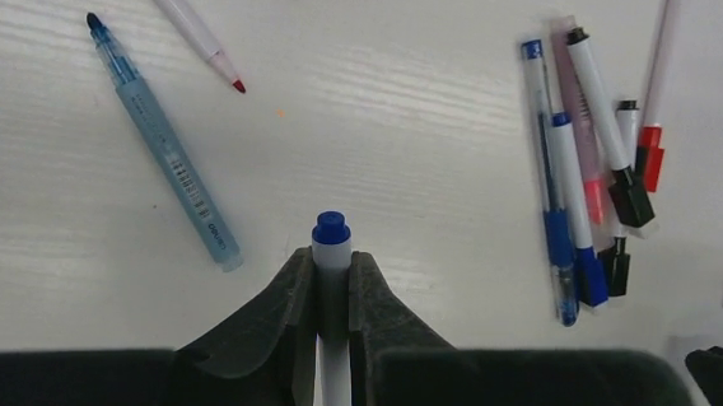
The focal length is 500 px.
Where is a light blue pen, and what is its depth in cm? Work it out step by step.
Position in the image: (135, 93)
Edge pixels: (89, 15), (236, 268)
Apparent span = sqrt((236 - 89)^2 + (268 - 15)^2) = 293 px
Actual span ≈ 10.7 cm
Distance from the camera = focal length * actual span / apparent span = 500 * 10.7 / 293 = 18.3 cm
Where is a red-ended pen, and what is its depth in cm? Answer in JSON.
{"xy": [649, 153], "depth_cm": 25.4}
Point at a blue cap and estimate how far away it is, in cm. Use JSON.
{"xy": [330, 231], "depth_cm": 12.6}
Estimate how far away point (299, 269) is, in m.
0.124
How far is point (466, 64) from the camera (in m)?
0.223
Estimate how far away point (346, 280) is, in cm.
12.9
